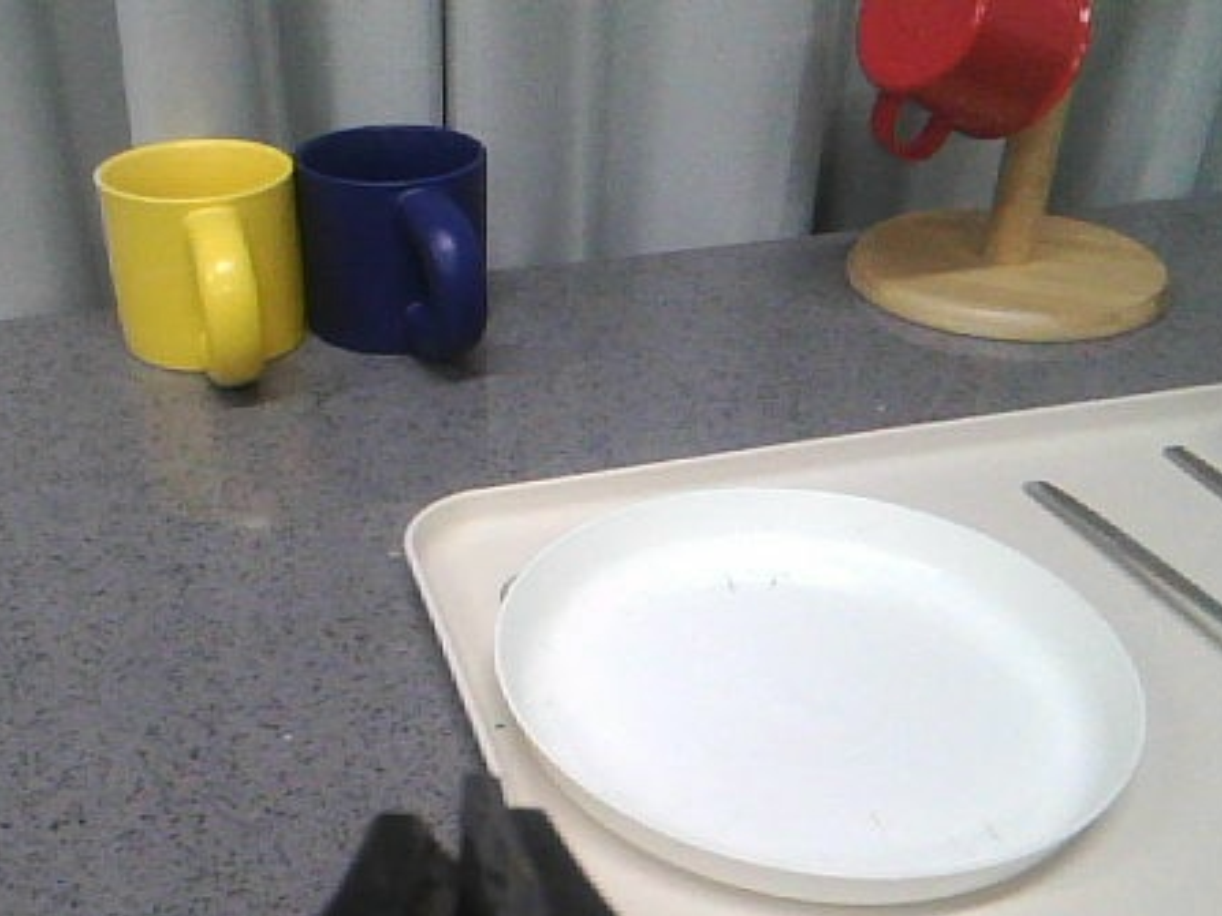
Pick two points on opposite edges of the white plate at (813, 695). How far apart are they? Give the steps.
Actual size ≈ 18.2 cm
Edge pixels: (497, 642), (1141, 750)
Apparent size = √((1141 - 497)² + (750 - 642)²) = 653 px
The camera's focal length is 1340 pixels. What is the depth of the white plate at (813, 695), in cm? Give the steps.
Depth = focal length × actual size / apparent size = 1340 × 18.2 / 653 = 37.3 cm
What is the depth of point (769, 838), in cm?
35.9
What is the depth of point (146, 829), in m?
0.37
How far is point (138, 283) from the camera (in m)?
0.60
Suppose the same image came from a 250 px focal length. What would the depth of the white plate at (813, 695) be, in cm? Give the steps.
Depth = focal length × actual size / apparent size = 250 × 18.2 / 653 = 7.0 cm
